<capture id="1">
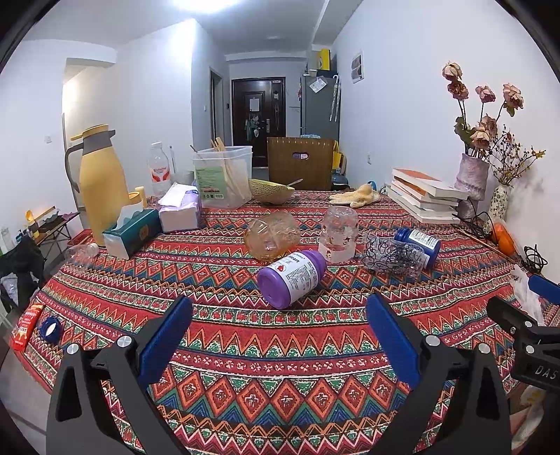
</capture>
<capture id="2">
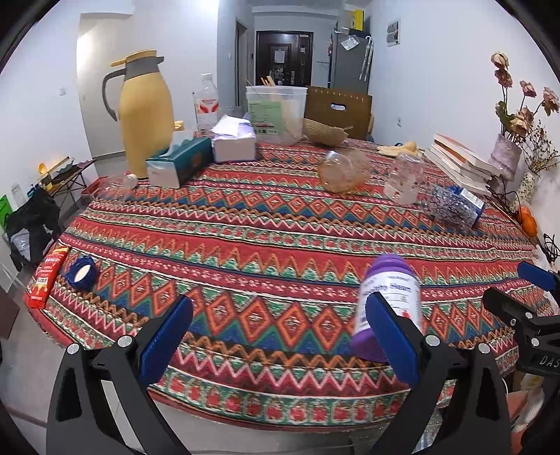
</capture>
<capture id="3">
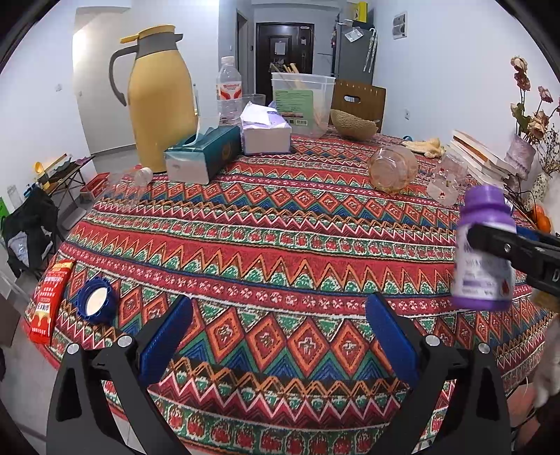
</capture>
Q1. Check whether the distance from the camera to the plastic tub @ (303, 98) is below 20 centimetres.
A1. no

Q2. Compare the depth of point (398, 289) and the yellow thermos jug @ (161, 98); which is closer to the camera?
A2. point (398, 289)

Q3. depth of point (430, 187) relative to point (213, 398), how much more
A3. approx. 20.8 centimetres

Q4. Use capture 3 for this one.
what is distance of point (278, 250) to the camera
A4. approx. 23.6 centimetres

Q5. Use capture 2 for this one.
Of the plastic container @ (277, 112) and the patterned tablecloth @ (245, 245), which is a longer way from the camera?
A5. the plastic container

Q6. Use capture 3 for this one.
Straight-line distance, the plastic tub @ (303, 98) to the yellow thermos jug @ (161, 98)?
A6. approx. 33.2 centimetres

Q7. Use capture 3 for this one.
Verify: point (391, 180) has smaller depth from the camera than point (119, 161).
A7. yes

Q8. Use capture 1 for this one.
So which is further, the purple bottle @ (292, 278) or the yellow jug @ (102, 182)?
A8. the yellow jug

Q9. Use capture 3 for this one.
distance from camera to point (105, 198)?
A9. approx. 31.2 centimetres

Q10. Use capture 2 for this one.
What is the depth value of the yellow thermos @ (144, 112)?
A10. approx. 33.9 centimetres

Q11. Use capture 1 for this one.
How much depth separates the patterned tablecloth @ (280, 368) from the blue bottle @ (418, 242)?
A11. approx. 13.6 centimetres

